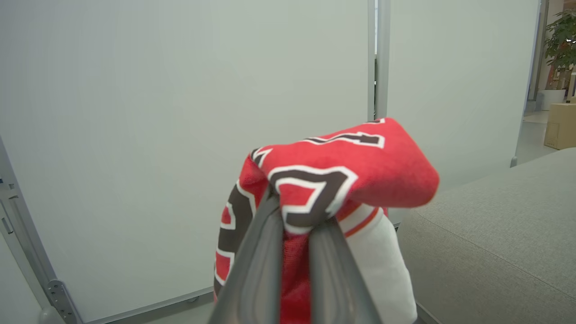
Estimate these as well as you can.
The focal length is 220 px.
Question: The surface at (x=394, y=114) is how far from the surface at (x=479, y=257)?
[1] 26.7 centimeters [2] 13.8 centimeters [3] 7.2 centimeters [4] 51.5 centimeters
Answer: 4

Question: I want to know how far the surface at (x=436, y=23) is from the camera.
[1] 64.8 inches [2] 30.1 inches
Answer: 2

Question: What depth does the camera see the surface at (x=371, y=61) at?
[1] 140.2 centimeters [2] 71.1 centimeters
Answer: 2

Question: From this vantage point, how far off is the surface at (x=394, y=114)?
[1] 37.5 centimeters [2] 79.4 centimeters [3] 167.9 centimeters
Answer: 2

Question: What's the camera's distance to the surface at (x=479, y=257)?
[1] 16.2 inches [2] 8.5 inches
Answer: 1

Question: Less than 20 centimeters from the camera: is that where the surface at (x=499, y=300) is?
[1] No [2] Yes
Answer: 1

